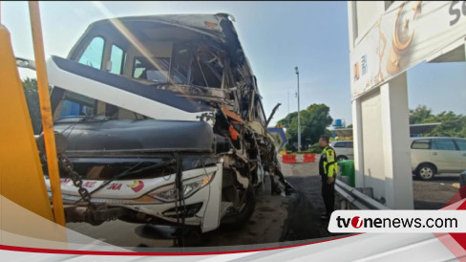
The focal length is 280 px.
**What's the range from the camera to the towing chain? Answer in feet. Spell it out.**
Fourteen feet.

